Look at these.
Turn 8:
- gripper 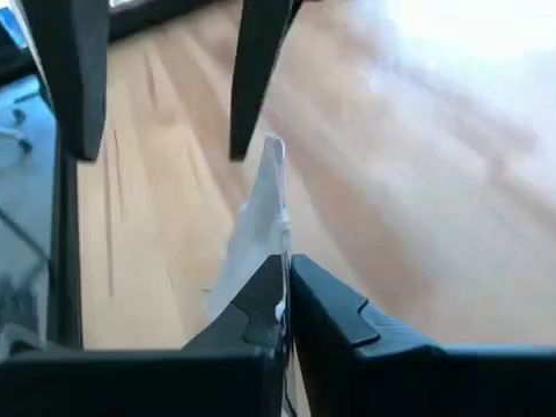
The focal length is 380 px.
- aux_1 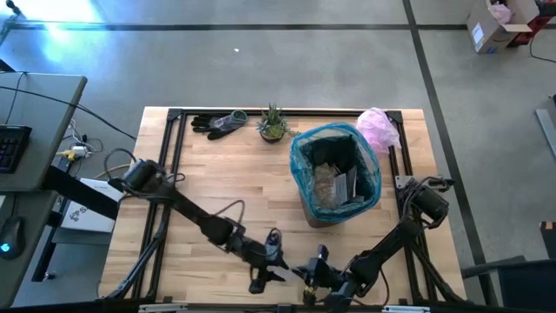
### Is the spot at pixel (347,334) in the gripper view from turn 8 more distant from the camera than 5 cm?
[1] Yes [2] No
1

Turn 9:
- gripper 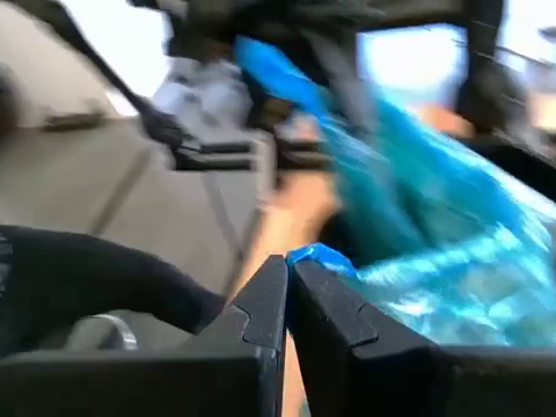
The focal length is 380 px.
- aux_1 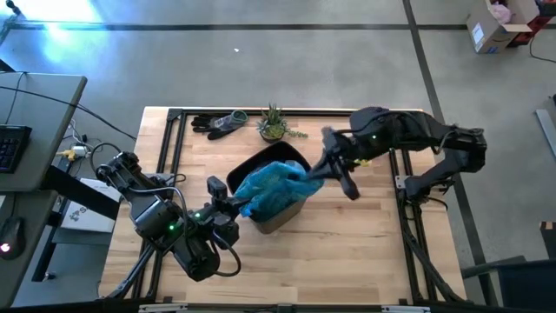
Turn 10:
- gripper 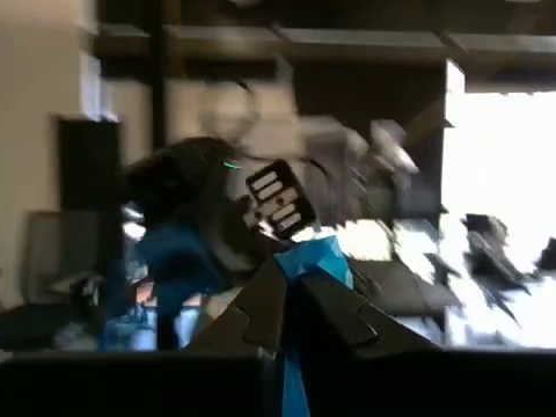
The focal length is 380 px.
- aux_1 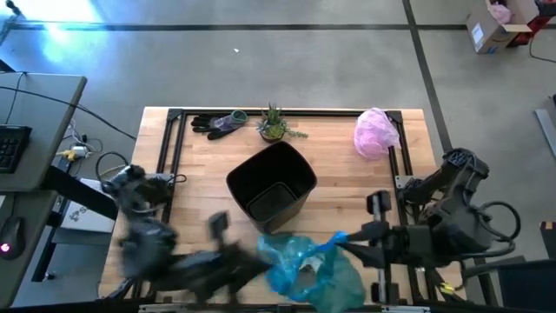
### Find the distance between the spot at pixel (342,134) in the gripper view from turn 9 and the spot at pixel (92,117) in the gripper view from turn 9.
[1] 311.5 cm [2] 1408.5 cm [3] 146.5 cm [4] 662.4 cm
1

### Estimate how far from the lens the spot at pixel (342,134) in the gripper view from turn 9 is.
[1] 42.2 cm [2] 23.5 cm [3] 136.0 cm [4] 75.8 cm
2

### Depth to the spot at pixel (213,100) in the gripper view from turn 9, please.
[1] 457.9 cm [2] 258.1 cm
2

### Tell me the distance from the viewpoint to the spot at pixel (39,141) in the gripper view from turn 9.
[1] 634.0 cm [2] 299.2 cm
2

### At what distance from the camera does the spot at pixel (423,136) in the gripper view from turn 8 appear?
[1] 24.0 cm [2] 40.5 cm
1

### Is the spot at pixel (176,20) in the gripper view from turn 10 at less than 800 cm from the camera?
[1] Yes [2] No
1

